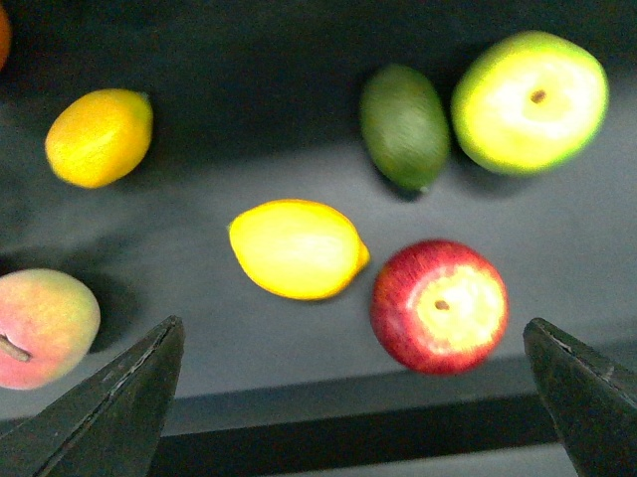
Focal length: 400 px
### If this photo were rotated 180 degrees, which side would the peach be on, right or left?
right

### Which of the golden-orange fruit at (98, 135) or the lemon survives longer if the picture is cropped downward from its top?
the lemon

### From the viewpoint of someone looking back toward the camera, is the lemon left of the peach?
yes

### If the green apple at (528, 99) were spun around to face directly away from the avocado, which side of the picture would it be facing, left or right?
right

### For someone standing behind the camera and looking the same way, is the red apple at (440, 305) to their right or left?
right

